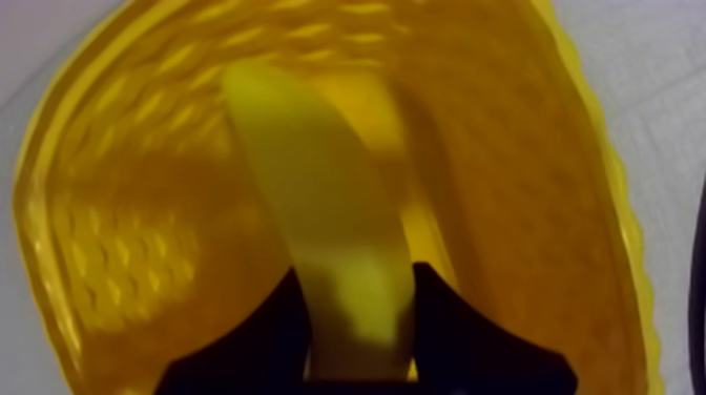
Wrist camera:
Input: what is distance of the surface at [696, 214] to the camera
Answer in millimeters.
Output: It's 185 mm away.
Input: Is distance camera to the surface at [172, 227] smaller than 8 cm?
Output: No.
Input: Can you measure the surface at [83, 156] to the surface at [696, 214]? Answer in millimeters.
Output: Close to 329 mm.
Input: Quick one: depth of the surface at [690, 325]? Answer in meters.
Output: I'd say 0.181 m.
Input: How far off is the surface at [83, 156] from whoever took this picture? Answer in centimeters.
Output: I'd say 14.0 cm.
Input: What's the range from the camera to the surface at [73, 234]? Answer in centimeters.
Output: Maybe 13.8 cm.
